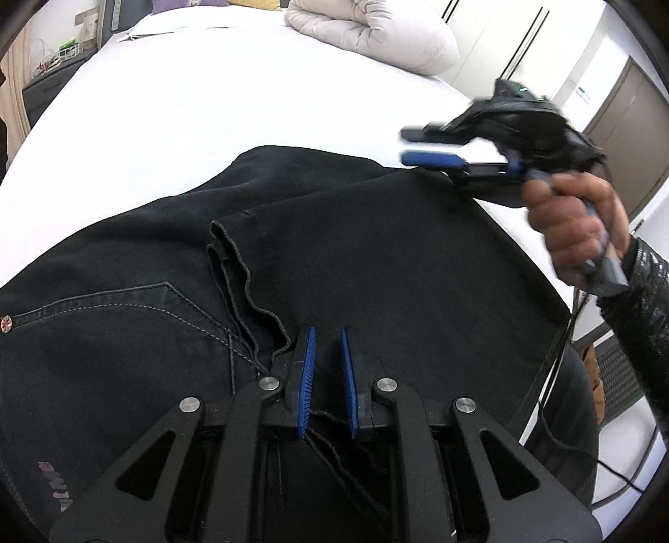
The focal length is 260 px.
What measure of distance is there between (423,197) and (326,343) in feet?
0.46

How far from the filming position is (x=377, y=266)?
0.16 meters

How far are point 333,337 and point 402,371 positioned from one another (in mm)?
44

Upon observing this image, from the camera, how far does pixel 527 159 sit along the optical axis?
0.15 meters

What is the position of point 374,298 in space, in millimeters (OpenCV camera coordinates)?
(27, 16, 150)

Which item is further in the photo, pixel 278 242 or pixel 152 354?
pixel 278 242

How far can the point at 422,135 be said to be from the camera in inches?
6.28

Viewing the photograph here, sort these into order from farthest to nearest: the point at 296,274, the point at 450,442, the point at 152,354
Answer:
the point at 296,274, the point at 152,354, the point at 450,442

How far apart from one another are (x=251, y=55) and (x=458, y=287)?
2.158 ft

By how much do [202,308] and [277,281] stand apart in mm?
43

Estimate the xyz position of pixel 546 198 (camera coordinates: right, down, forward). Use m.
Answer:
(0.146, -0.049, 0.124)

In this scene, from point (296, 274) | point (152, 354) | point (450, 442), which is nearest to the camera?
point (450, 442)

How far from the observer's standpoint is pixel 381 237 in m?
0.17

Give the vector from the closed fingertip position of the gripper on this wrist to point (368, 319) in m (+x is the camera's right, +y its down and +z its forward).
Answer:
(0.023, -0.008, 0.013)

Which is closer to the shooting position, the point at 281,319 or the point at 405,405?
the point at 405,405

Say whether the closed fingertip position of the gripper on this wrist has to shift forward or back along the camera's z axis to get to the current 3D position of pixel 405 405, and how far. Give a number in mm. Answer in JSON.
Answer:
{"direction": "back", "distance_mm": 63}

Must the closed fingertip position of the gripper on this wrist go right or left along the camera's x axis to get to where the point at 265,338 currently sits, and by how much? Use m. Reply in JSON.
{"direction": "left", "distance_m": 0.031}

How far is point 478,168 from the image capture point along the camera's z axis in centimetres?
18.1

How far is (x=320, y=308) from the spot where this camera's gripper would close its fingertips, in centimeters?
1.8

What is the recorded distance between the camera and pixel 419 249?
0.18m

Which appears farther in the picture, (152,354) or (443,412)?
(152,354)

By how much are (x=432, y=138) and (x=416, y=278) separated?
10.1 cm

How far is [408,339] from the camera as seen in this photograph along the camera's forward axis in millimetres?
144

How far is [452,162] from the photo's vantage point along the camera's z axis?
0.18m

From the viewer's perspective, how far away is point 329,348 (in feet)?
0.42

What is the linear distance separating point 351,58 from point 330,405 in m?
0.91

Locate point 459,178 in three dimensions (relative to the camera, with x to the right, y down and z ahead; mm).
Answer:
(110, -78, 189)
